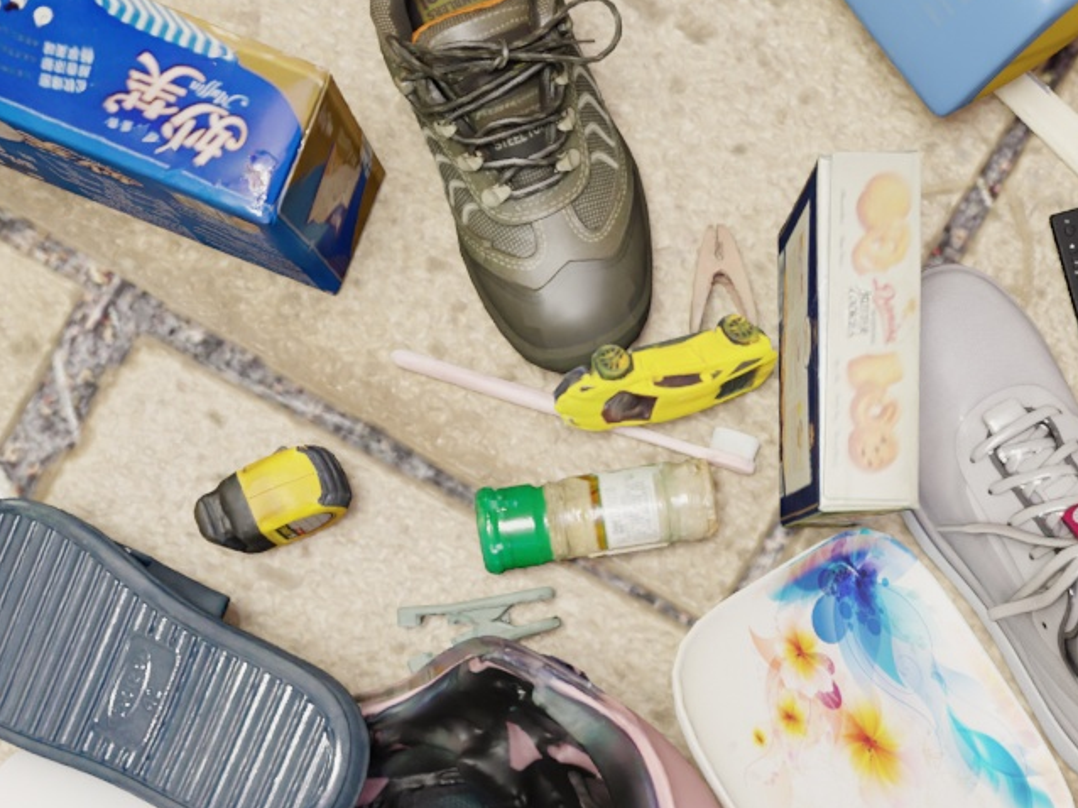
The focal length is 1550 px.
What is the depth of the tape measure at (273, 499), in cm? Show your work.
Opposite edges: (201, 534), (344, 470)
Real size ≈ 7.2 cm
Size in pixels = √((344 - 201)² + (534 - 470)²) = 157 px
Distance = focal length × real size / size in pixels = 1550 × 7.2 / 157 = 71.1 cm
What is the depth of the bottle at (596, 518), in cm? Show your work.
Opposite edges: (478, 533), (714, 498)
Real size ≈ 11.1 cm
Size in pixels = √((714 - 478)² + (533 - 498)²) = 239 px
Distance = focal length × real size / size in pixels = 1550 × 11.1 / 239 = 72.0 cm
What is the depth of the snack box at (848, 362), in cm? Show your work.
Opposite edges: (846, 152), (846, 524)
Real size ≈ 16.1 cm
Size in pixels = 524 - 152 = 372 px
Distance = focal length × real size / size in pixels = 1550 × 16.1 / 372 = 67.1 cm
